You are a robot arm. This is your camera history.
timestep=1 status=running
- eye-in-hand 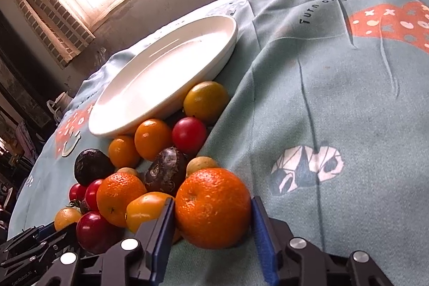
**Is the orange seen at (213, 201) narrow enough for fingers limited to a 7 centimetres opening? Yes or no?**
yes

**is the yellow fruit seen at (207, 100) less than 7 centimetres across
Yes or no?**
yes

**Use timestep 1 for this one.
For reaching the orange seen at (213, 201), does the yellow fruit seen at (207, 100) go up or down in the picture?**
down

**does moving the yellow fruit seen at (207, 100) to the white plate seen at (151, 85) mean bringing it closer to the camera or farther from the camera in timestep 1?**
farther

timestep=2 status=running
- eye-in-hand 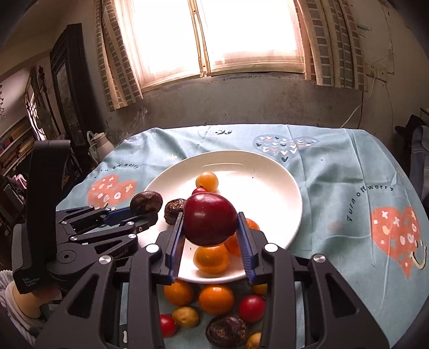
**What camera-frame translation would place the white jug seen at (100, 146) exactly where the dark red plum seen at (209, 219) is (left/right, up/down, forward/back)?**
68.1 centimetres to the right, 20.5 centimetres down, 72.5 centimetres back

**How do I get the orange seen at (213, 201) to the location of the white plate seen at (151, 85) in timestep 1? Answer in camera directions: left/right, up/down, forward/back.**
9.6 centimetres to the left, 12.2 centimetres up, 21.1 centimetres forward

